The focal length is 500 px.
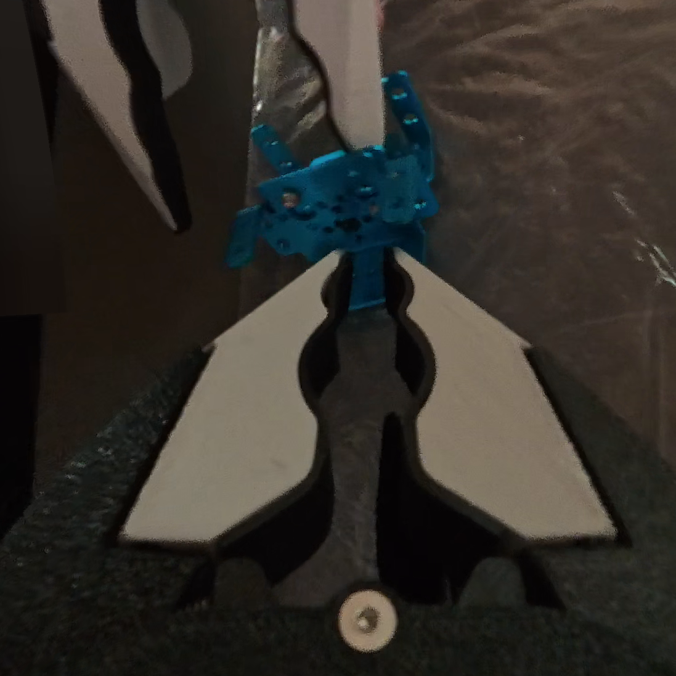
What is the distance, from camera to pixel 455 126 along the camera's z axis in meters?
0.162

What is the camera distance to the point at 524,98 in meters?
0.152

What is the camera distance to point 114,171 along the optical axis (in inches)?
9.41

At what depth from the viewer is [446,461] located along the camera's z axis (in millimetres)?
73

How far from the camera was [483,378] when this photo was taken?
87mm

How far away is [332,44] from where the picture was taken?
0.128 metres

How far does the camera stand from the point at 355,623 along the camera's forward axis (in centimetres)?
5.6

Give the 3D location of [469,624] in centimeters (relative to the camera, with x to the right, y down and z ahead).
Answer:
(1.4, 2.9, 5.3)

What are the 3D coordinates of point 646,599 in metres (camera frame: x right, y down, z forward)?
(0.036, 0.030, 0.057)

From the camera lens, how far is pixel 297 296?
0.111 metres

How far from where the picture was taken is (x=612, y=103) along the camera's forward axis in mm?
139
